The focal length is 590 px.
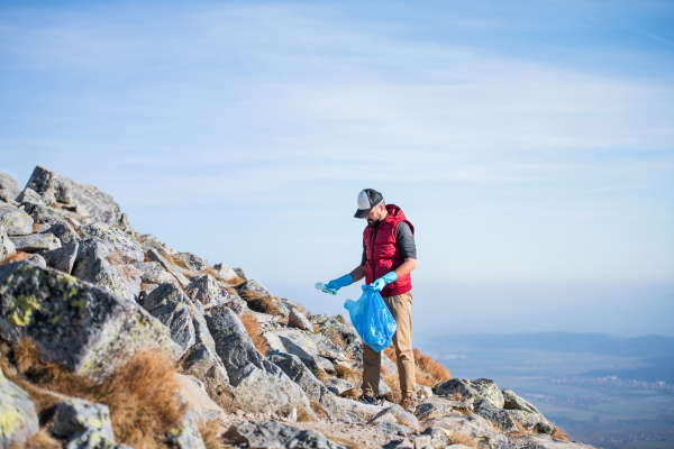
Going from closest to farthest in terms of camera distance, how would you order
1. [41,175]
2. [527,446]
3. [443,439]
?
[443,439] → [527,446] → [41,175]

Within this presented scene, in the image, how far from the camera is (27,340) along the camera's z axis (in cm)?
580

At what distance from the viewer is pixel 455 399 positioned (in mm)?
13195

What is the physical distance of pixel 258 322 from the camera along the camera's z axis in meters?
14.5

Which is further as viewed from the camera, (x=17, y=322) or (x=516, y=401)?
(x=516, y=401)

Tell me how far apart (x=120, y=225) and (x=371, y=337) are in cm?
1880

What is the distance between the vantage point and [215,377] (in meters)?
8.00

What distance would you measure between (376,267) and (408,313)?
0.93 metres

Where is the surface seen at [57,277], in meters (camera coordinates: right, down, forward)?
(-2.82, 0.54, 5.99)

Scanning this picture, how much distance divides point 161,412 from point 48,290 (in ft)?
5.48

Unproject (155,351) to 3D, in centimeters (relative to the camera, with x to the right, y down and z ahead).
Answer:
(-187, 131, 609)

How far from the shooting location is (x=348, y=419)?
28.9ft

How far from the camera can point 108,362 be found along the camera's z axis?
589cm

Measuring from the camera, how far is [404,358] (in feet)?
32.3

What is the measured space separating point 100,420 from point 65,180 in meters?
22.0

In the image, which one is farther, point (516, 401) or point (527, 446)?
point (516, 401)

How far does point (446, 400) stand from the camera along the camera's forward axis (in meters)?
12.8

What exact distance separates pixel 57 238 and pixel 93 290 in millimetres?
8640

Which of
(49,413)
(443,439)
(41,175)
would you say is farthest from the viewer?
(41,175)

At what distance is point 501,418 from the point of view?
11.6 metres

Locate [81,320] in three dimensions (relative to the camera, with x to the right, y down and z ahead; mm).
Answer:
(-2519, 947, 5836)

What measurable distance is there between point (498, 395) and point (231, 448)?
917 centimetres

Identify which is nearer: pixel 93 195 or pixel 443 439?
pixel 443 439
